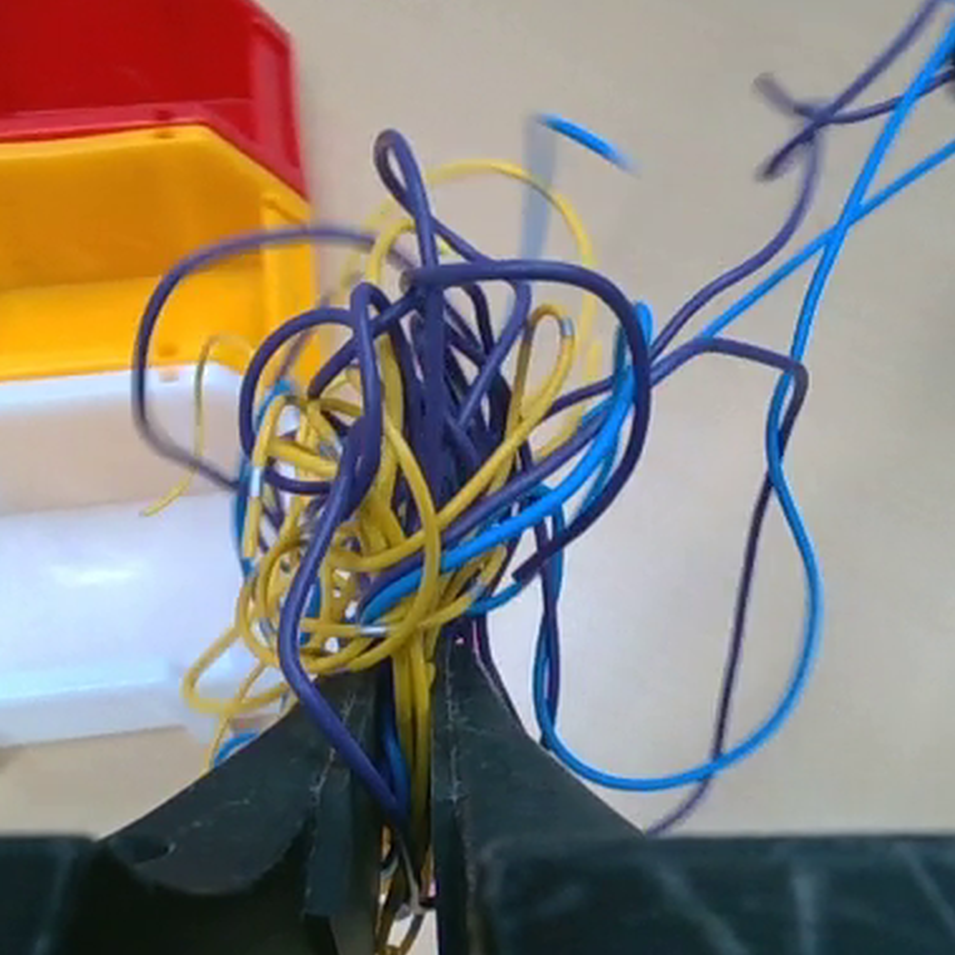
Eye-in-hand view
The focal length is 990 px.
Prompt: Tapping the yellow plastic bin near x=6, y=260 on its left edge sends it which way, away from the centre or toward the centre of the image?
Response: toward the centre

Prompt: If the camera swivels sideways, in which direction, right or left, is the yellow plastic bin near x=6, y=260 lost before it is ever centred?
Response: right

